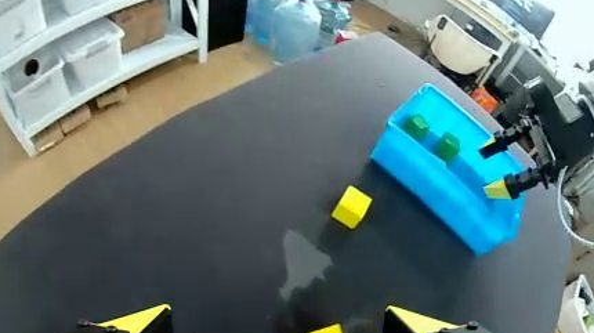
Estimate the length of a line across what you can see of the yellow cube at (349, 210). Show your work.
Physical size ≈ 4.1 cm
Endpoints: (342, 223), (361, 193)
Size in pixels = sqrt((361 - 342)^2 + (223 - 193)^2) = 36 px
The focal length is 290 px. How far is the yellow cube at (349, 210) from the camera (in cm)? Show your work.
Distance = focal length * physical size / size in pixels = 290 * 4.1 / 36 = 33.0 cm
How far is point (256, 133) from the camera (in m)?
0.38
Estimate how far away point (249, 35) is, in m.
1.72
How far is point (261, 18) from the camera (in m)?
1.53
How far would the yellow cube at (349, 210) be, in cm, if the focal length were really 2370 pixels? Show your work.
Distance = focal length * physical size / size in pixels = 2370 * 4.1 / 36 = 269.9 cm
